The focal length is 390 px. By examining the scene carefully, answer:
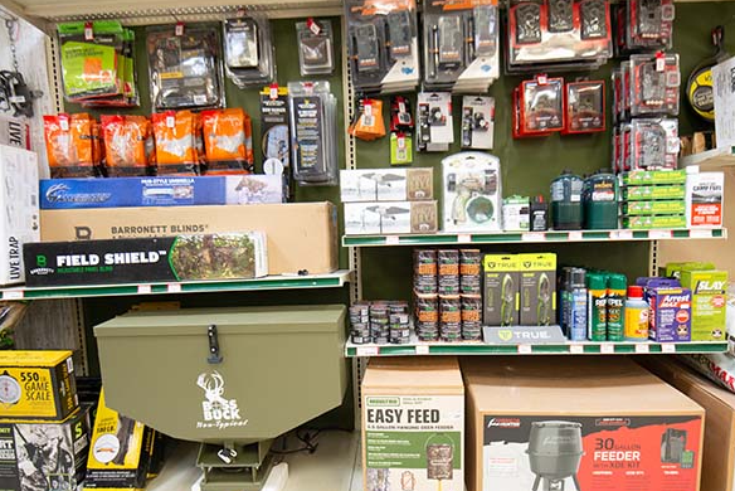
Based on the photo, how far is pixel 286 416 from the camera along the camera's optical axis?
148 cm

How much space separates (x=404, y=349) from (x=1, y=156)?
1.71 metres

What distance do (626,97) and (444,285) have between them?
1204 millimetres

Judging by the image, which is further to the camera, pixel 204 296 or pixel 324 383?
pixel 204 296

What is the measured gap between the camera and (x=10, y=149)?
1.59m

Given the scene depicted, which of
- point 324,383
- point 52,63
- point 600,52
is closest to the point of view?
point 324,383

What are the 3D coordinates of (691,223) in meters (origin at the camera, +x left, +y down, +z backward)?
(-1.22, -0.08, -1.45)

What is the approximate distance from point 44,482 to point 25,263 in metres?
0.89

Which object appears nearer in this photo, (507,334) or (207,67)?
(507,334)

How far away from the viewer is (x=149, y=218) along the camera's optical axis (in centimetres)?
165

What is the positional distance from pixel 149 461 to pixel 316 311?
0.97m

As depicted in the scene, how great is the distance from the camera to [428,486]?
4.74 ft

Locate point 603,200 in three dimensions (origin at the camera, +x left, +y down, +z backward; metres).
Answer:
(-0.90, -0.17, -1.48)

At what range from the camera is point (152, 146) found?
191 cm

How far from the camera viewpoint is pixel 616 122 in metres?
1.83

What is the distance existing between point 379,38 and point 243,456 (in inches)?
72.8

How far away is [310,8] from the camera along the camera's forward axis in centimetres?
194

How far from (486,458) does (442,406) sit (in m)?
0.24

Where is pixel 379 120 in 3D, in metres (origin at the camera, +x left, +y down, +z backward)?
(-0.06, -0.59, -1.88)

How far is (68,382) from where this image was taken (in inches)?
64.1

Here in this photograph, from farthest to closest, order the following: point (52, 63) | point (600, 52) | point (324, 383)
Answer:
point (52, 63) → point (600, 52) → point (324, 383)

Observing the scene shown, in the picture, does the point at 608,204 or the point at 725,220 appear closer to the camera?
the point at 608,204

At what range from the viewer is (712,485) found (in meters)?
1.40
